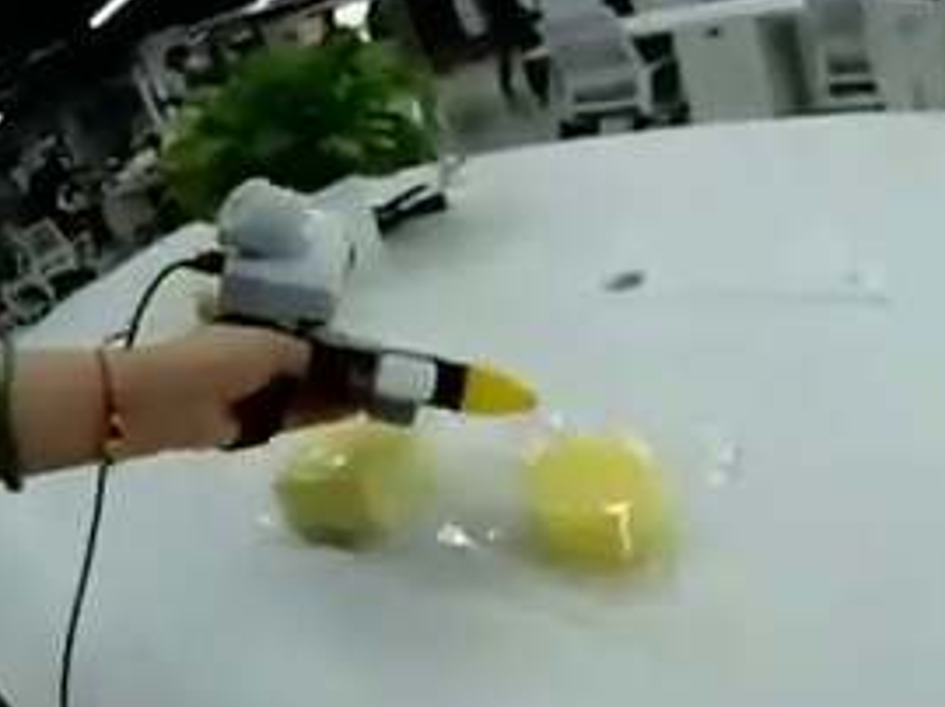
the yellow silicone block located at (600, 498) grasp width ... 7.3 cm
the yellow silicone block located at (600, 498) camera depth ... 37.3 cm
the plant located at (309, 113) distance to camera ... 83.1 cm
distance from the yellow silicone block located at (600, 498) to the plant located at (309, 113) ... 68.2 cm
